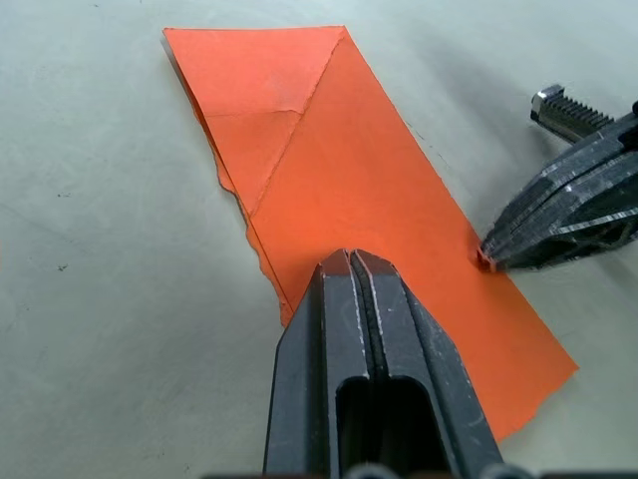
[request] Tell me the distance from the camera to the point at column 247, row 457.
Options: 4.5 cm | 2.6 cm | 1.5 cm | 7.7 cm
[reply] 7.7 cm
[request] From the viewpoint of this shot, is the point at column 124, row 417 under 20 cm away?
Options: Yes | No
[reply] Yes
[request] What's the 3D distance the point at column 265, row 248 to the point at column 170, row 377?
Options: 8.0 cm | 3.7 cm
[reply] 3.7 cm
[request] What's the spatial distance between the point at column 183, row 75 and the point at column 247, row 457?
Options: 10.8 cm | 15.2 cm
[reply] 10.8 cm
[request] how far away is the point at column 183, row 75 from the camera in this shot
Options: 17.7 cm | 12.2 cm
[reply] 12.2 cm
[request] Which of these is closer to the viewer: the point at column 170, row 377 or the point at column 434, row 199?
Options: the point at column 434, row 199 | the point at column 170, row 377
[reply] the point at column 170, row 377
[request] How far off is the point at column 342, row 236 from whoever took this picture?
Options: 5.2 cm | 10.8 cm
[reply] 10.8 cm
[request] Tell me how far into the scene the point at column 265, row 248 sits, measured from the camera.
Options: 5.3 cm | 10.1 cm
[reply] 10.1 cm
